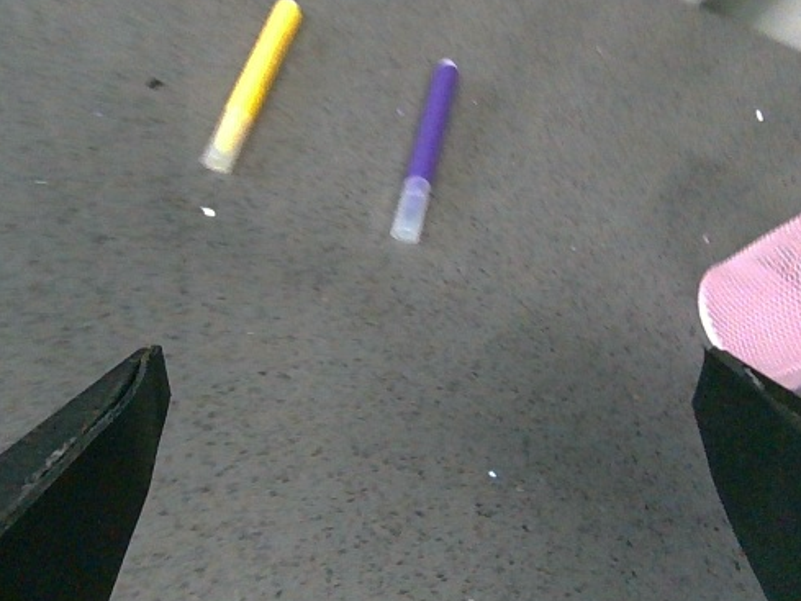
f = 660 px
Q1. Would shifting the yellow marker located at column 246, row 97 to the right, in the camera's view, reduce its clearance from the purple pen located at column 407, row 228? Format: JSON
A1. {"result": "yes"}

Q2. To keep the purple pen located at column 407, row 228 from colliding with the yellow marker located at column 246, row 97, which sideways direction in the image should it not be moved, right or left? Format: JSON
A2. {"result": "left"}

